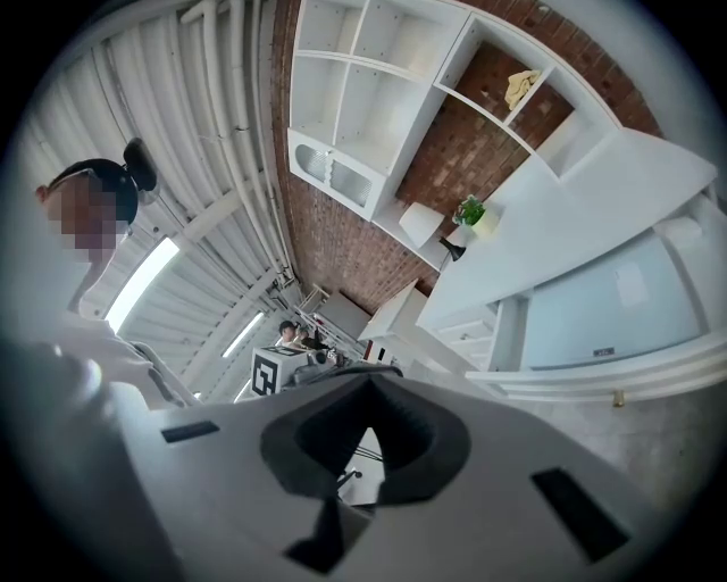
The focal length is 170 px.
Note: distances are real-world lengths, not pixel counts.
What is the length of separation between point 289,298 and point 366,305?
7.186ft

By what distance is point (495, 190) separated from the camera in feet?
2.194

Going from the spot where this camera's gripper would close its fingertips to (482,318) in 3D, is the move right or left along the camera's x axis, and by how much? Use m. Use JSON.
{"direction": "right", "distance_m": 0.369}

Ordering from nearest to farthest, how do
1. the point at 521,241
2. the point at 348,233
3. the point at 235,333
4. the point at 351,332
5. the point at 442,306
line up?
the point at 521,241 < the point at 442,306 < the point at 348,233 < the point at 351,332 < the point at 235,333

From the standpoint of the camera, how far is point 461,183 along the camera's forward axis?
75.5cm

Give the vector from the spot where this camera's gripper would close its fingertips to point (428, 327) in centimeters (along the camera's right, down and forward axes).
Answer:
(27.2, 12.4, 63.5)

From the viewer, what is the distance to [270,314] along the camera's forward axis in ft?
12.984

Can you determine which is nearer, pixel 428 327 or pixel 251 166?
pixel 428 327

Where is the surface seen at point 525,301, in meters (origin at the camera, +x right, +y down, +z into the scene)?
(0.472, 0.039, 0.413)

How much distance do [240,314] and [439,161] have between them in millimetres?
3512

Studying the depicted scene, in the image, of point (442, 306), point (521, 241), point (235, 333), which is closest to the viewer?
point (521, 241)

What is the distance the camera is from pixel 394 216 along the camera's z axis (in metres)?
0.976

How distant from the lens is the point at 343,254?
6.309 ft

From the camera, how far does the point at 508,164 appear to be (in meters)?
0.546

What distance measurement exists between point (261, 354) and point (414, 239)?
32.35 inches

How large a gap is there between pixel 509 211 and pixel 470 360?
0.723 meters

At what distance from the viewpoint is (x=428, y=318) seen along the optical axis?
71.0 centimetres

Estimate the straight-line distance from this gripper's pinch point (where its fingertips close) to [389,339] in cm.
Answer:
149.2

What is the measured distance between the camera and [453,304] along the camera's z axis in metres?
0.589

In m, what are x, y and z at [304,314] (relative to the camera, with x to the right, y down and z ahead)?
(-1.180, 0.458, 2.942)

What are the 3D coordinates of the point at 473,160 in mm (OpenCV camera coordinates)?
(497, -620, 635)

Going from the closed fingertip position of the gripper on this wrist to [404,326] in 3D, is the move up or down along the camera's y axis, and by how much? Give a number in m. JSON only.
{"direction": "down", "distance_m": 0.255}

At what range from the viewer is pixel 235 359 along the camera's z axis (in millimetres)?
3469

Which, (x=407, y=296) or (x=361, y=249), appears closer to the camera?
(x=407, y=296)

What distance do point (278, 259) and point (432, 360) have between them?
8.341ft

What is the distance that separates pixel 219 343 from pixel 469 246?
4.035 metres

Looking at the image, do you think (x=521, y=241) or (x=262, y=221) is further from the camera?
(x=262, y=221)
